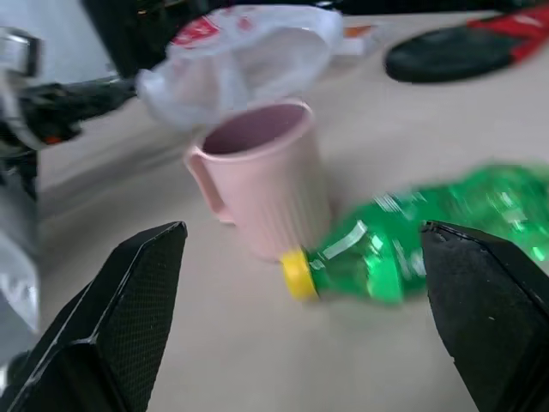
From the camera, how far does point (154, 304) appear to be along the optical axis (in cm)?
7.7

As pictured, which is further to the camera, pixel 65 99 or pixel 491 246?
pixel 65 99

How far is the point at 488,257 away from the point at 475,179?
14.8 cm

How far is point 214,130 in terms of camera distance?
24.6 cm

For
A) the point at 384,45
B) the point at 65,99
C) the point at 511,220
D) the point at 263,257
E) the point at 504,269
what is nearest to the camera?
the point at 504,269

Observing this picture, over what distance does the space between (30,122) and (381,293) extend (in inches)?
14.54

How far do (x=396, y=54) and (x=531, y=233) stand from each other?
372mm

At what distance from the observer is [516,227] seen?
0.174m

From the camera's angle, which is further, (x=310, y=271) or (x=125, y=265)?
(x=310, y=271)

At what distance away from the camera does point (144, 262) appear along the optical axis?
73 mm

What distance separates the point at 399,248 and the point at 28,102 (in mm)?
373

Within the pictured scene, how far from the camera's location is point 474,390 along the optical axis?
0.073 meters

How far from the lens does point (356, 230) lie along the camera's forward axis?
18.3 cm

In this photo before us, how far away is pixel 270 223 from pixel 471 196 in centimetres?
12.0

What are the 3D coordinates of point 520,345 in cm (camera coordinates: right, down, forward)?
(4.6, 2.6, 6.1)

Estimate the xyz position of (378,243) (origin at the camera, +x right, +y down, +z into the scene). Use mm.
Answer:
(57, 20, 176)

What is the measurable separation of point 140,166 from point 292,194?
0.303 m

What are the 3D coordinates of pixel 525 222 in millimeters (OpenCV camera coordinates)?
(133, 9, 174)

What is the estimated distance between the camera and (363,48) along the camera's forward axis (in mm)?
539

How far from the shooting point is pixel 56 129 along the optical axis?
0.360 meters

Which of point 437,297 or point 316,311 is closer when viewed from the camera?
point 437,297

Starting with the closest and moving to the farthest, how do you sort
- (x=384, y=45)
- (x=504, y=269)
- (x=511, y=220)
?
(x=504, y=269) → (x=511, y=220) → (x=384, y=45)

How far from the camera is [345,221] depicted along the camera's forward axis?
194mm
